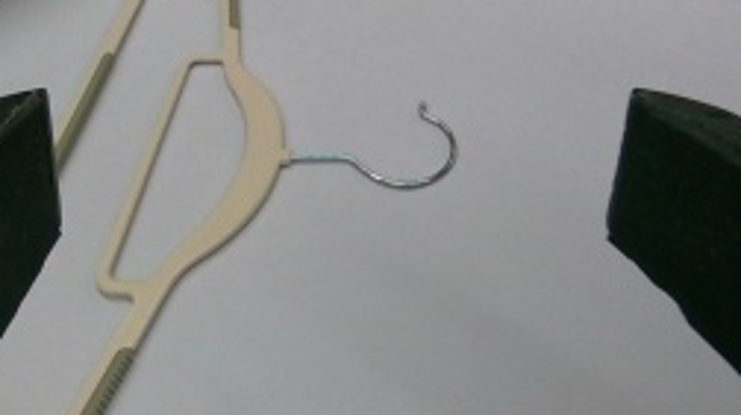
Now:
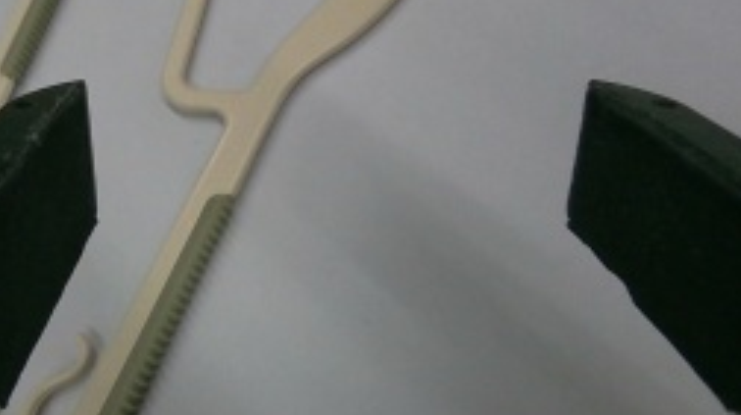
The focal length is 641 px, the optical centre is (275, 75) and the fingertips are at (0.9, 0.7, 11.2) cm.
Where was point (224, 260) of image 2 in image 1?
[126, 391]
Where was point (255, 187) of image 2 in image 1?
[148, 346]
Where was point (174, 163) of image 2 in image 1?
[97, 330]
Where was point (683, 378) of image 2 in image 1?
out of view
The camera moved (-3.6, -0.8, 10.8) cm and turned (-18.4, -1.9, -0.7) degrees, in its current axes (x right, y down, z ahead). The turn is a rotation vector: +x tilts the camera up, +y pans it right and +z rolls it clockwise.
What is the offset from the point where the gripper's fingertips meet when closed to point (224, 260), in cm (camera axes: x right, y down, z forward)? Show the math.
In image 1: (126, 391)
Lens distortion: small
Corrected for the turn = (126, 391) rotated by (18.4, 1.9, 0.7) degrees = (159, 161)
Disparity in y = 161 - 260 = -99 px
Pixels from centre = 161 - 75 = 86 px
Depth = (focal length × move down - pixels from centre × move ahead) / disparity = (641 × (-0.8) - 86 × 10.8) / (-99) = (-512.8 - 928.8) / (-99) = -1441.6 / (-99) = 14.6 cm
Right of the camera = (x - centre x) × depth / focal length = (224 - 275) × 14.6 / 641 = -1.2 cm
Down from the camera = (y - centre y) × depth / focal length = (260 - 75) × 14.6 / 641 = 4.2 cm
Offset = (right, down, depth) - fingertips = (-1.2, 4.2, 14.6) - (0.9, 0.7, 11.2) = (-2.1, 3.5, 3.4) cm
Between the fingers? no
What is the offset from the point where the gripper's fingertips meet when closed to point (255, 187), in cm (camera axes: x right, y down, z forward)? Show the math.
In image 1: (148, 346)
Lens distortion: small
Corrected for the turn = (148, 346) rotated by (18.4, 1.9, 0.7) degrees = (177, 124)
Disparity in x = 177 - 255 = -78 px
Pixels from centre = 177 - 275 = -98 px
Depth = (focal length × move right - pixels from centre × move ahead) / disparity = (641 × (-3.6) - (-98) × 10.8) / (-78) = (-2307.6 - (-1058.4)) / (-78) = -1249.2 / (-78) = 16.0 cm
Right of the camera = (x - centre x) × depth / focal length = (255 - 275) × 16.0 / 641 = -0.5 cm
Down from the camera = (y - centre y) × depth / focal length = (187 - 75) × 16.0 / 641 = 2.8 cm
Offset = (right, down, depth) - fingertips = (-0.5, 2.8, 16.0) - (0.9, 0.7, 11.2) = (-1.4, 2.1, 4.8) cm
Between the fingers? no
